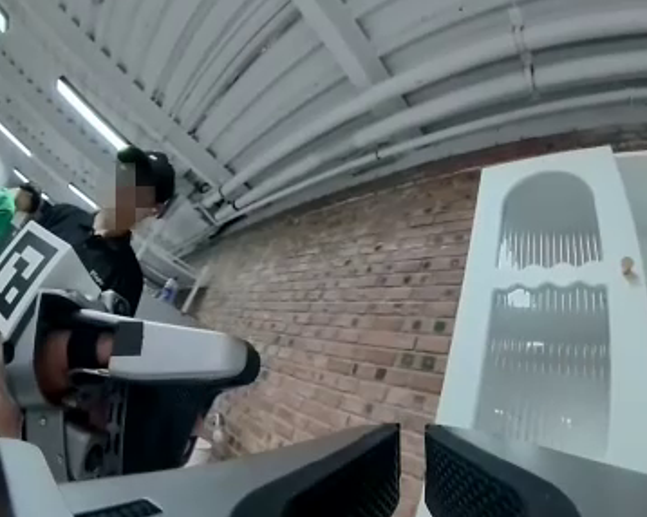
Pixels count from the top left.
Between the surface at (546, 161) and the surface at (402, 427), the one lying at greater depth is the surface at (402, 427).
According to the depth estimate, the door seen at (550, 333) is 28 cm from the camera.
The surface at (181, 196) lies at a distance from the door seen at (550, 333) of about 348 cm.
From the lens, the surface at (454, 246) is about 90 cm away.
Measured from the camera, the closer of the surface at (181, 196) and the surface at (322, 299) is the surface at (322, 299).
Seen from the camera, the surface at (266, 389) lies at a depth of 121 cm.
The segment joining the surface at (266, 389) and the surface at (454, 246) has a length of 102 cm.
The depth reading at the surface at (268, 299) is 166 cm.
